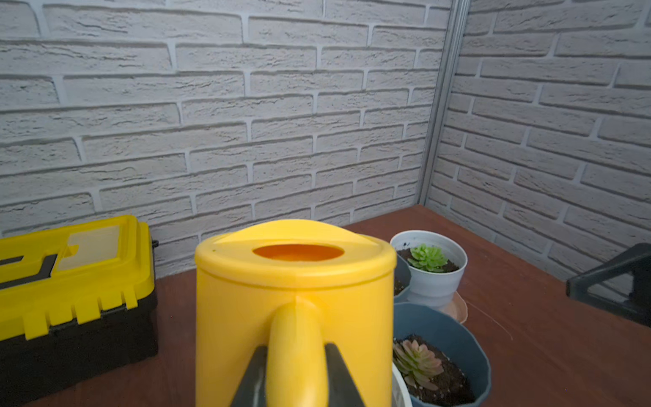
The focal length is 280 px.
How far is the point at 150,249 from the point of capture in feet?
1.482

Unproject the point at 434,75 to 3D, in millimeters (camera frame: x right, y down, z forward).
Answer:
(314, -355, 860)

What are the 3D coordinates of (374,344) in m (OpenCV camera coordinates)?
(0.015, 0.041, 0.093)

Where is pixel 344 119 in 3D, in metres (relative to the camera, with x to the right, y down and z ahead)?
(0.044, -0.205, 0.743)

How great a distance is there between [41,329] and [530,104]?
979mm

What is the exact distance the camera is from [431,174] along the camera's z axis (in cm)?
96.4

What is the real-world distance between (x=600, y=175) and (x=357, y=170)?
1.669 ft

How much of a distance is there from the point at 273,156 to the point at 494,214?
618mm

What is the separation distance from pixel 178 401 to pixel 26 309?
8.69 inches

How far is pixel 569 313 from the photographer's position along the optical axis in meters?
0.595

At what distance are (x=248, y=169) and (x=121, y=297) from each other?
358mm

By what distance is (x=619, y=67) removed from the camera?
0.587 meters

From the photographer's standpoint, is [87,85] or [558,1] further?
[558,1]

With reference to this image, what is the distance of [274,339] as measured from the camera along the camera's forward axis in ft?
0.219

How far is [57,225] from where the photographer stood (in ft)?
1.558

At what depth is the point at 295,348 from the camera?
63 millimetres

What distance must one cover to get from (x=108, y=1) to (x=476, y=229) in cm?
98.0

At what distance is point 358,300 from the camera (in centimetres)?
8.7

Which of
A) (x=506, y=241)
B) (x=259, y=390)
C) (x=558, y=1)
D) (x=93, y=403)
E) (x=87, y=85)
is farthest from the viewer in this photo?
(x=506, y=241)

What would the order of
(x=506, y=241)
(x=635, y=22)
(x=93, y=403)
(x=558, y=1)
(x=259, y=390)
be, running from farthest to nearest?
(x=506, y=241) > (x=558, y=1) > (x=635, y=22) > (x=93, y=403) > (x=259, y=390)

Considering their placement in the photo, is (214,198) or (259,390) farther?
(214,198)

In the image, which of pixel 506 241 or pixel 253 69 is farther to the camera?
pixel 506 241

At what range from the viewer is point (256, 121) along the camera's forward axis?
0.613 m
